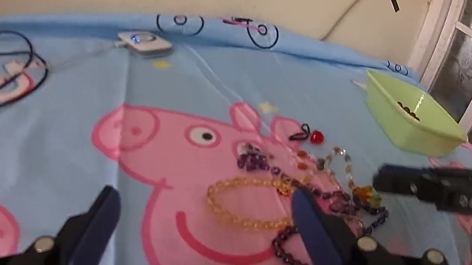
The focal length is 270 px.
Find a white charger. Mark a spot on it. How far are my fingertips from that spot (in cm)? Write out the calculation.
Where the fingertips would meet: at (203, 195), depth ≈ 13.1 cm
White charger: at (145, 45), depth ≈ 37.4 cm
Ahead = object depth - fingertip depth = 37.4 - 13.1 = 24.3 cm
Right of the fingertips ≈ -8.6 cm
Down from the fingertips ≈ -15.4 cm
Total distance = sqrt(ahead^2 + right^2 + down^2) = sqrt(24.3^2 + (-8.6)^2 + (-15.4)^2) = 30.0 cm
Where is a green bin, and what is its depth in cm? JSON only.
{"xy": [411, 118], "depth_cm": 25.2}
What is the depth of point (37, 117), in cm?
22.0
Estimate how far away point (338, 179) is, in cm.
22.5
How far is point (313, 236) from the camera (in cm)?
8.6
